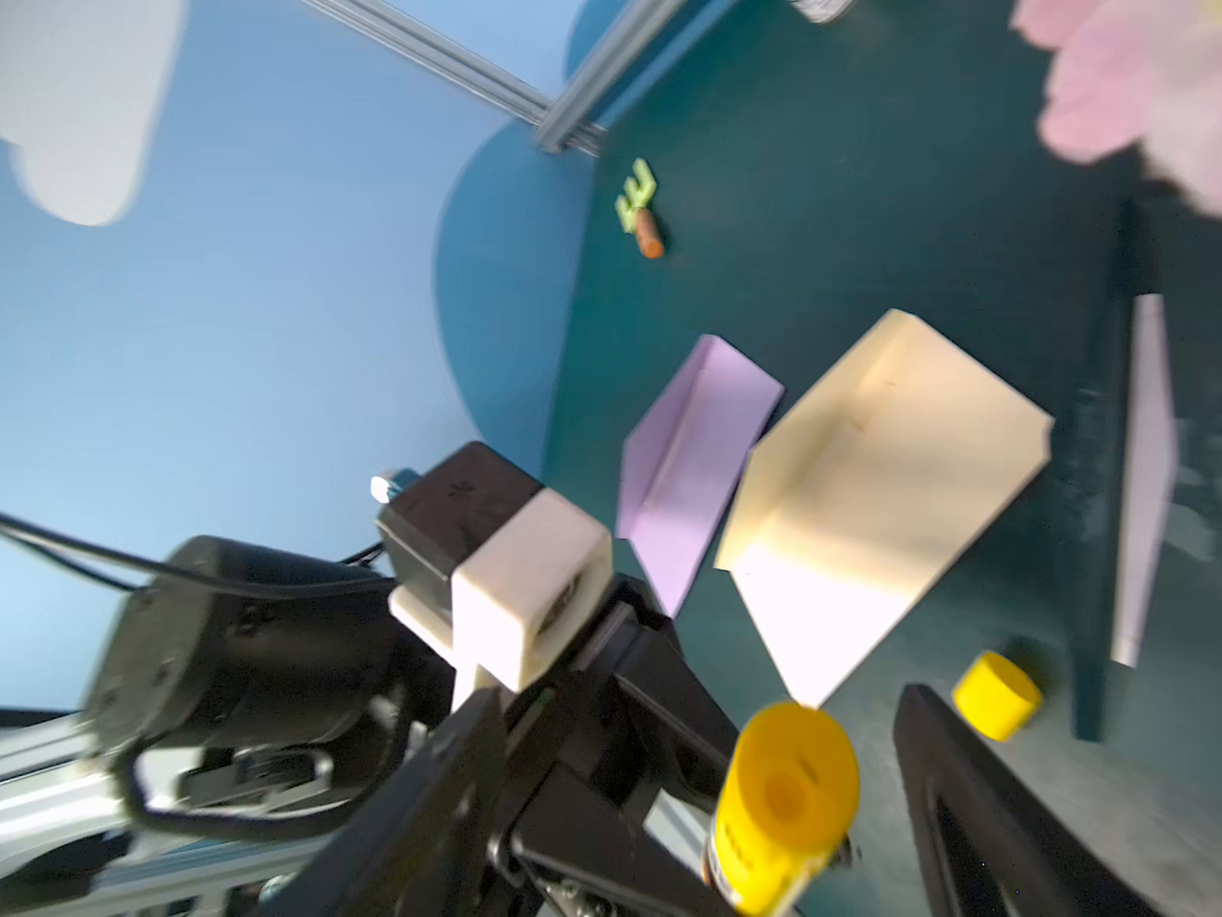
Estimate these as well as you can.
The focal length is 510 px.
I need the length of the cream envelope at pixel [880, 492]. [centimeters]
22.1cm.
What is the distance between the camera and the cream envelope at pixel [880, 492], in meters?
0.315m.
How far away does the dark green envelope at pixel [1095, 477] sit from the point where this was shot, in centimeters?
23.2cm.
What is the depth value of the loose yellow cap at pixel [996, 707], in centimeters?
22.8cm.
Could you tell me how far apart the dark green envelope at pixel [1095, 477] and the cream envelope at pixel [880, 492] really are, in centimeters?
10.7cm.
